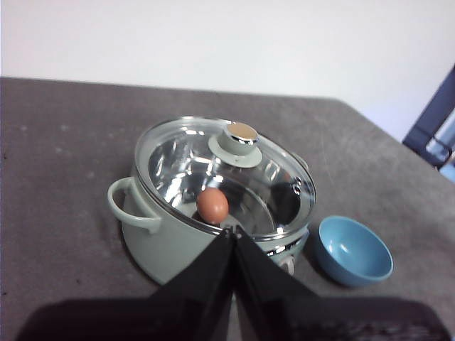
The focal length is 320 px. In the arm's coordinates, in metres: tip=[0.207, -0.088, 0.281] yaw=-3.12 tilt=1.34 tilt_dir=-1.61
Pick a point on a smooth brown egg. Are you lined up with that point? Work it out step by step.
Smooth brown egg: pixel (212, 204)
Going straight down, the gripper lands: below the image
Gap right in the image ≈ 0.023 m
Gap up in the image ≈ 0.239 m
Image right, in the arm's axes = (cos(yaw), sin(yaw)) = (cos(-3.12), sin(-3.12)) = (-1.000, -0.022)
Image up, in the arm's axes = (-sin(yaw), cos(yaw)) = (0.022, -1.000)
Move = gap right × image right + gap up × image up = 0.023 × (-1.000, -0.022) + 0.239 × (0.022, -1.000) = (-0.018, -0.240) m
Target = tip + move = (0.207, -0.088) + (-0.018, -0.240) = (0.189, -0.328) m
Length of the move = √((-0.018)² + (-0.240)²) = 0.241 m
Lined up (within 0.02 m)? 0.241 ≥ 0.02, so no
